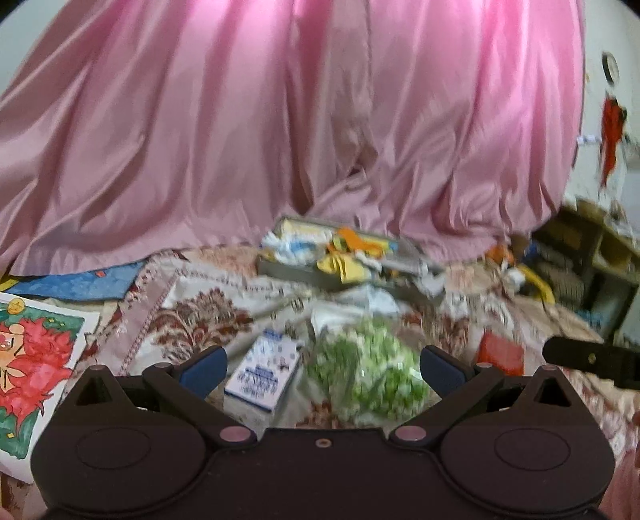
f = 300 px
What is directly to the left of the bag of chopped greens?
A white and blue box is directly to the left of the bag of chopped greens.
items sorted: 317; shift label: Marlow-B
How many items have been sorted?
317 items have been sorted.
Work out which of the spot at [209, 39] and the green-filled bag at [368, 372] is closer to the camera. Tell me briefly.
The closer one is the green-filled bag at [368, 372].
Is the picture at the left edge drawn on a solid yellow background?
No, the picture at the left edge has a green background behind the red figure.
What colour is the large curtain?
The large curtain is pink.
